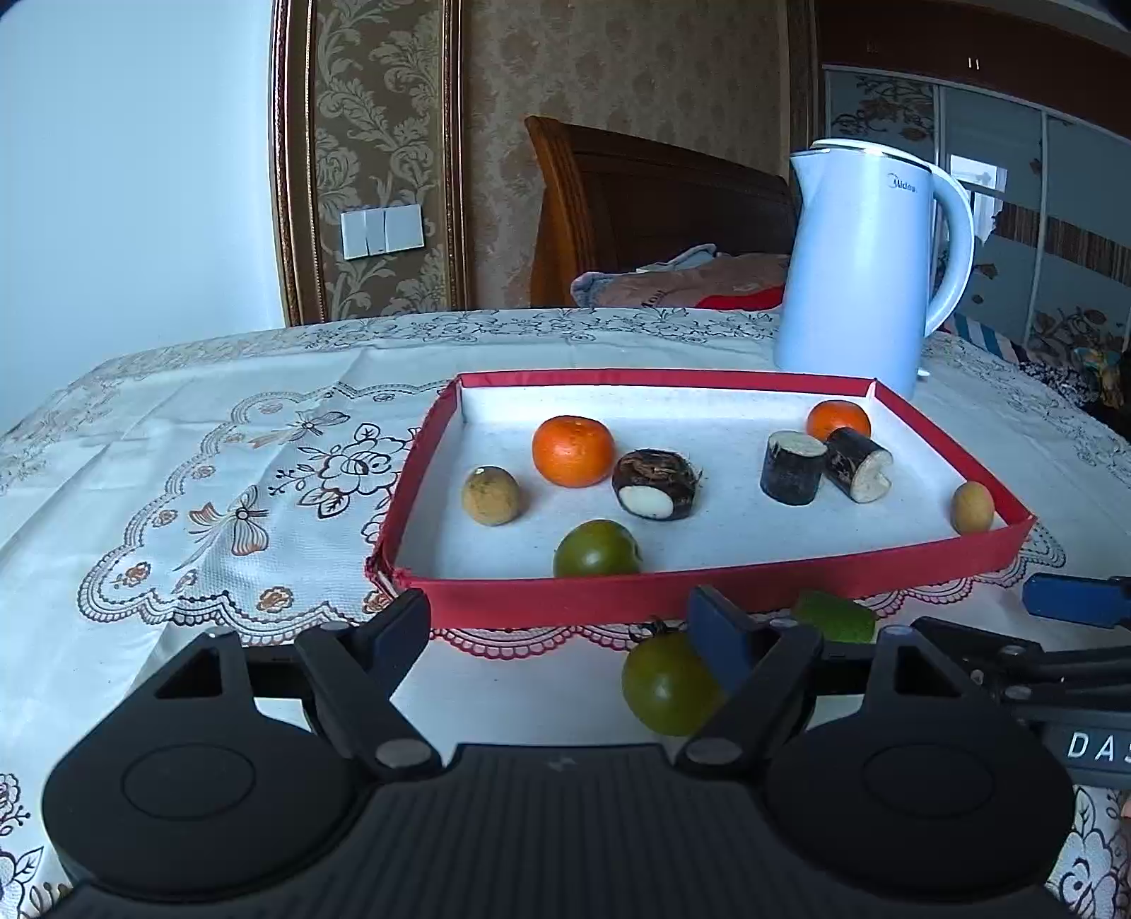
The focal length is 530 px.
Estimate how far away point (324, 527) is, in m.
0.253
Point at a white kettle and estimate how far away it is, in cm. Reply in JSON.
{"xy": [857, 314], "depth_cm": 39.1}
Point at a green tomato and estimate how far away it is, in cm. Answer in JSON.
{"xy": [669, 687], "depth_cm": 14.9}
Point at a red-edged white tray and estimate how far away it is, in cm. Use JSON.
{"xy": [422, 534], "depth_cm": 23.4}
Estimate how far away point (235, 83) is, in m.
0.583
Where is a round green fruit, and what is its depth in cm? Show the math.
Pixel: (599, 547)
Edge pixels: (556, 550), (637, 545)
Apparent size = sqrt((637 - 556)^2 + (550 - 545)^2) = 81 px
Actual size ≈ 3.2 cm
Depth = focal length * actual size / apparent size = 530 * 3.2 / 81 = 20.9 cm
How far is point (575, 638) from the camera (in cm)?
19.4
